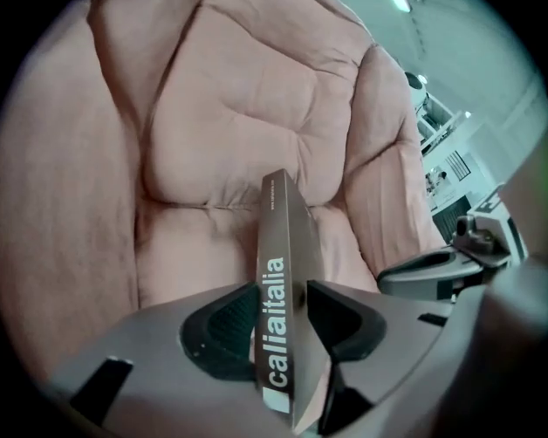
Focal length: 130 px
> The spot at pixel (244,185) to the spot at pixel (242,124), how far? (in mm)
90 millimetres
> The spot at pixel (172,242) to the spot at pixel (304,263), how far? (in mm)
126 millimetres
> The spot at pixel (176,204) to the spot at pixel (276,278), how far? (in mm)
142 millimetres
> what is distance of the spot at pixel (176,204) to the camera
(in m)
0.14 metres
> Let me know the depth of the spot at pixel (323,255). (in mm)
221 millimetres
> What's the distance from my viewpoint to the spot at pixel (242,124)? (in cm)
16 centimetres
